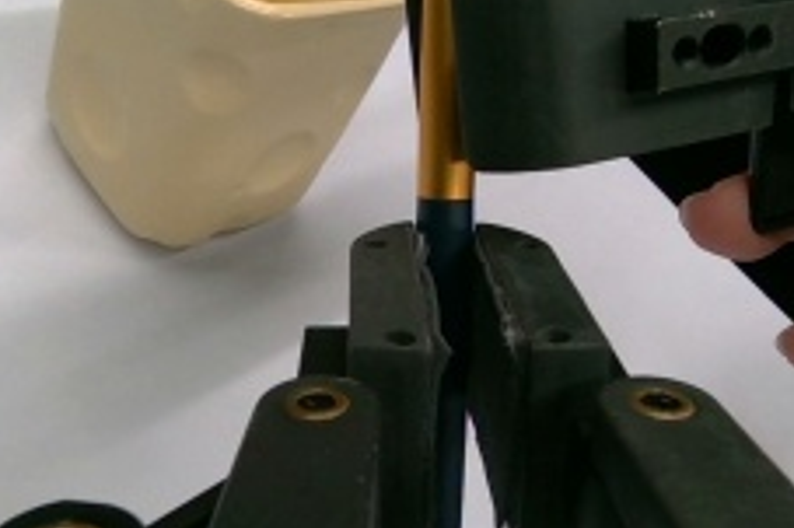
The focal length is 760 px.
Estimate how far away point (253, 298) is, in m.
0.279
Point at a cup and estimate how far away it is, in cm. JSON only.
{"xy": [232, 5], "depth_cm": 19.1}
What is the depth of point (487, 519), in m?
0.271
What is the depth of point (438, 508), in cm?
10.1
